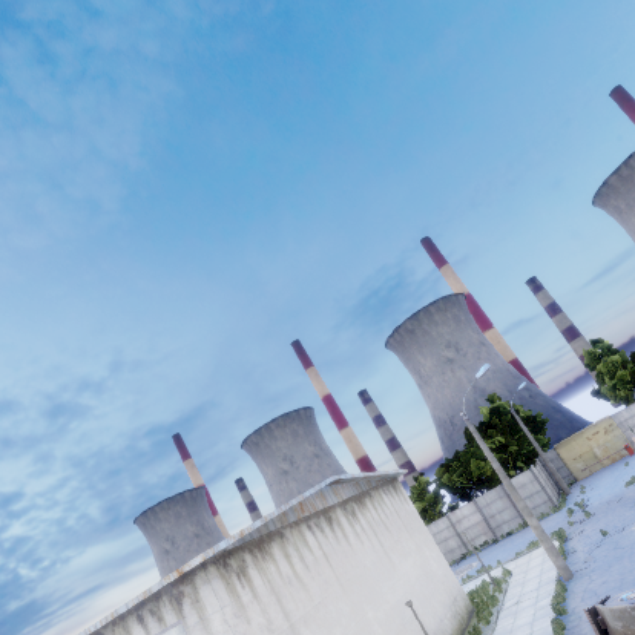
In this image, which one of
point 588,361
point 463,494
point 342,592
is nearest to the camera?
point 342,592

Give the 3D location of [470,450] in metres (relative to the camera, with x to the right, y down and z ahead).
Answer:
(14.72, 13.08, 44.95)

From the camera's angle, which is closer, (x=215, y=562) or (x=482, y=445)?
(x=215, y=562)

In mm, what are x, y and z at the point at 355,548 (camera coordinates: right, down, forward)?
(1523, 9408, 18506)

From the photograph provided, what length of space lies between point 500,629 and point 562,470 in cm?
2990

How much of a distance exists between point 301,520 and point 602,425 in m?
38.2

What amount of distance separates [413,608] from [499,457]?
25.4 meters

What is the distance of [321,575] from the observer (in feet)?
51.7

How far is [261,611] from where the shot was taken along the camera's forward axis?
503 inches

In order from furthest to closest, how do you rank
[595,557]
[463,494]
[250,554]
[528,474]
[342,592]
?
[463,494]
[528,474]
[595,557]
[342,592]
[250,554]

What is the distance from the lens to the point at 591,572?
19450 millimetres

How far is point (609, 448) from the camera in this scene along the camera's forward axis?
141 feet

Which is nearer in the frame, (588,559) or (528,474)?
(588,559)

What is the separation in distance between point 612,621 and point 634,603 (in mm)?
588

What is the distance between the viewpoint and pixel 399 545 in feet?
70.8

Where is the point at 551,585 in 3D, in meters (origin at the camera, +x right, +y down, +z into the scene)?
(10.95, 12.61, 20.74)

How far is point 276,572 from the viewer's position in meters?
14.3

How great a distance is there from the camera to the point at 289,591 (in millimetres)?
14117

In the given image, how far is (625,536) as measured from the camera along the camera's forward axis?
21.6m

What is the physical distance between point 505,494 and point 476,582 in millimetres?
11588

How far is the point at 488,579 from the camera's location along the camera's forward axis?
91.7 feet

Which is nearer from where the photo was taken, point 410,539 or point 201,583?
point 201,583

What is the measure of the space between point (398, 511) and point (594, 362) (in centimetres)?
4574
